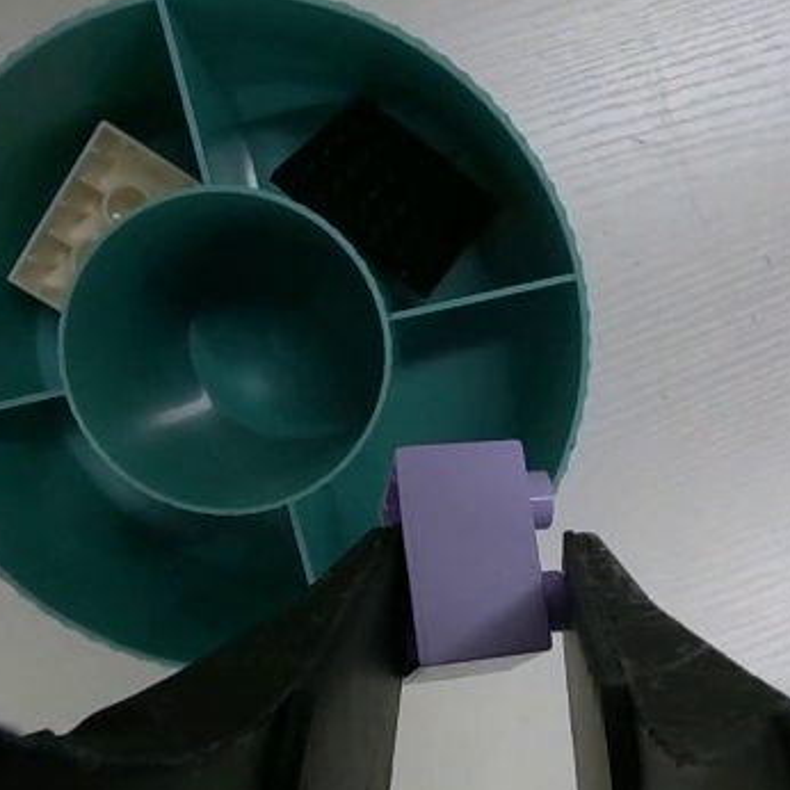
Determine if the end effector, advanced 3 inches along its pointing direction, would still be short of the teal divided bowl @ (158, 455). Yes or no? -> no
In this picture, the teal divided bowl @ (158, 455) is left of the gripper or right? Tell me briefly. -> Left, no doubt.
